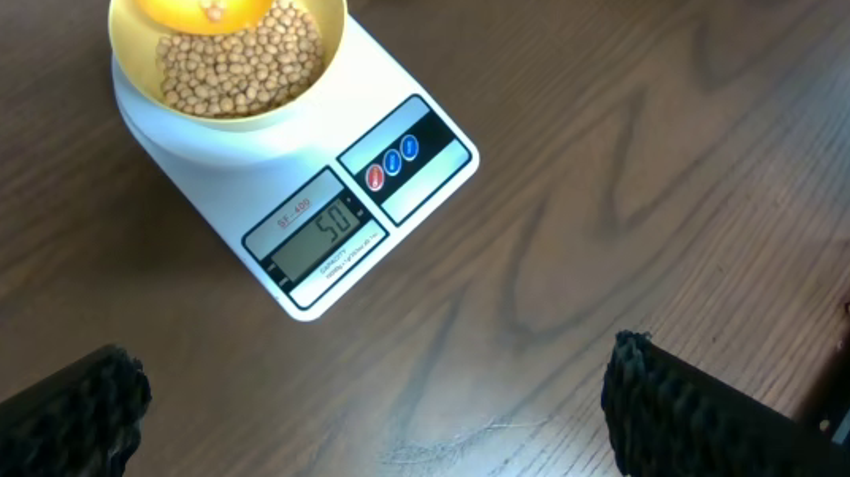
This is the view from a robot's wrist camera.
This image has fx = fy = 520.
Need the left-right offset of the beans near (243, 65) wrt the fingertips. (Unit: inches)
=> Left by 2.9 inches.
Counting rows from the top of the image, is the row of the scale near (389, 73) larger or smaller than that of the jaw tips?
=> Smaller.
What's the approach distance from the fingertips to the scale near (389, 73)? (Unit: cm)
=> 25.6 centimeters.
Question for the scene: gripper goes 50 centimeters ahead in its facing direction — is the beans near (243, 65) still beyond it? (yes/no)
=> No.
